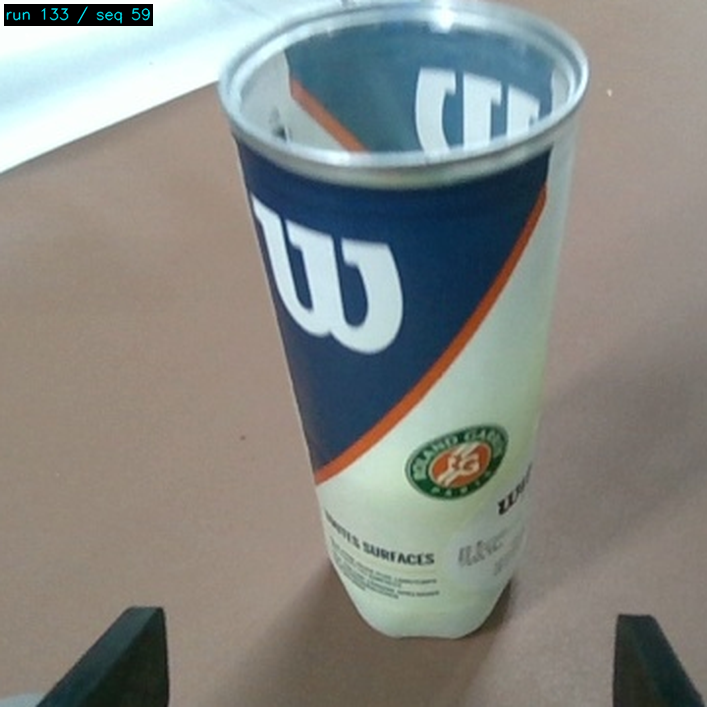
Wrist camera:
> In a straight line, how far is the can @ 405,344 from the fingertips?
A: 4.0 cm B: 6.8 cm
B
